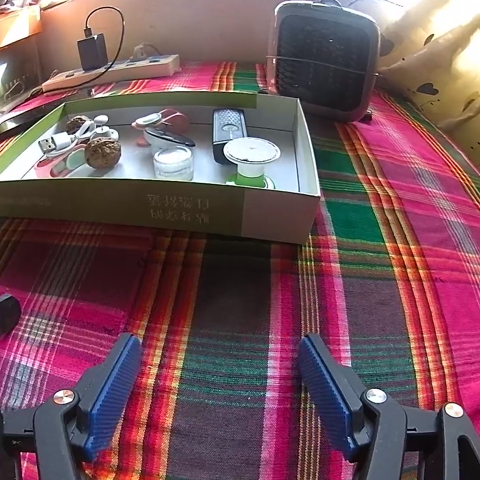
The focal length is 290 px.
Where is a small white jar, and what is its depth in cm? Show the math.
Location: (173, 161)
Edges: (153, 163), (193, 163)
Span in pixels = 193 - 153 = 40 px
Physical span ~ 2.7 cm
Distance = focal length * physical span / span in pixels = 290 * 2.7 / 40 = 19.6 cm
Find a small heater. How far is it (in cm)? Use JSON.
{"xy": [323, 60], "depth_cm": 22.1}
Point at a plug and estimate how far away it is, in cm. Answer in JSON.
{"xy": [62, 142], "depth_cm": 19.1}
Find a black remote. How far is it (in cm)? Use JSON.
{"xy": [229, 131], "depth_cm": 19.7}
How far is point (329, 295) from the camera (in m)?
0.14
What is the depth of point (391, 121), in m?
0.30
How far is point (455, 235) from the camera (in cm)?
16.6
